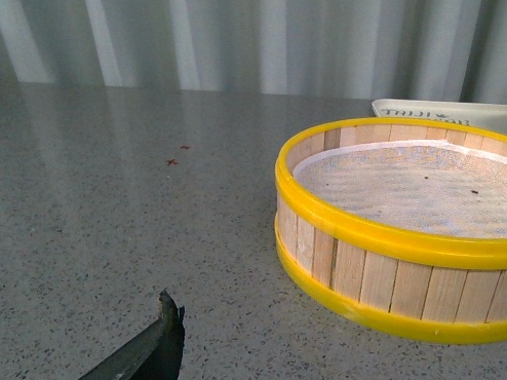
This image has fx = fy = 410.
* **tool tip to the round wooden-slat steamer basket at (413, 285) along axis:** 96 mm
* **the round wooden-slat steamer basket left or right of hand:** right
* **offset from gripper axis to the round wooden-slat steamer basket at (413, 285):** 43 mm to the right, then 58 mm down
